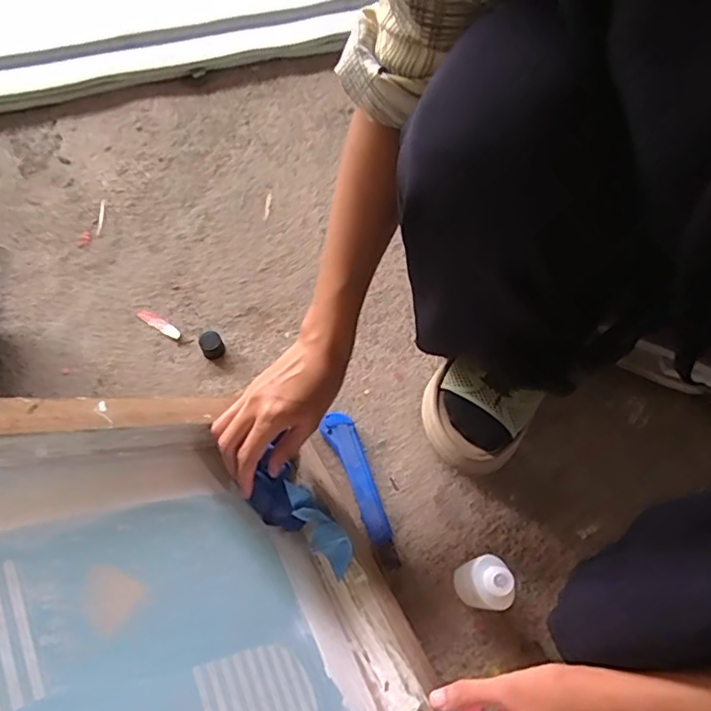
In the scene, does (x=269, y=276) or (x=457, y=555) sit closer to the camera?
(x=457, y=555)

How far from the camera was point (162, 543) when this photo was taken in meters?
0.392

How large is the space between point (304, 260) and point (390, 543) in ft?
1.106

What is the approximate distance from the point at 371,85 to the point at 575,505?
0.418 m

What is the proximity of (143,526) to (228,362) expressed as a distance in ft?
0.784

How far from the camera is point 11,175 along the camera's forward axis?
0.720 meters

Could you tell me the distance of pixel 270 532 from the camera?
0.464 m

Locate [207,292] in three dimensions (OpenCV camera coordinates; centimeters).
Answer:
(-17.2, -7.3, 64.0)

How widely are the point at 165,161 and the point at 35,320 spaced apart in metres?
0.266

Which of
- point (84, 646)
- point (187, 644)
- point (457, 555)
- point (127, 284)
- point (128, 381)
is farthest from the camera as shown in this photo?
point (127, 284)

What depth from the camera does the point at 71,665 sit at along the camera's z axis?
12.01 inches

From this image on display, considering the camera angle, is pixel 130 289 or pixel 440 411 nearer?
pixel 440 411

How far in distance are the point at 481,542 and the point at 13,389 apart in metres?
0.497

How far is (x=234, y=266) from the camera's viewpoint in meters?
0.658

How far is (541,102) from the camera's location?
0.222m

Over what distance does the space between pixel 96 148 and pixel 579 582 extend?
29.90 inches

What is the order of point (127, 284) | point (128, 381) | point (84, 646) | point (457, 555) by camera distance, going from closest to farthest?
point (84, 646), point (457, 555), point (128, 381), point (127, 284)

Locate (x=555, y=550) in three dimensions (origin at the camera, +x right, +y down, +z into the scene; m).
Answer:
(0.186, 0.181, 0.509)

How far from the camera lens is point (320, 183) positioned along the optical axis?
71.0cm

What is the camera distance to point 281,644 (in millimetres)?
405

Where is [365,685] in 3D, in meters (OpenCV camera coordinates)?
(0.008, 0.263, 0.436)

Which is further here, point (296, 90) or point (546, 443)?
point (296, 90)

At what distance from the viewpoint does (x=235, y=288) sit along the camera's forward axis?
64.2 cm
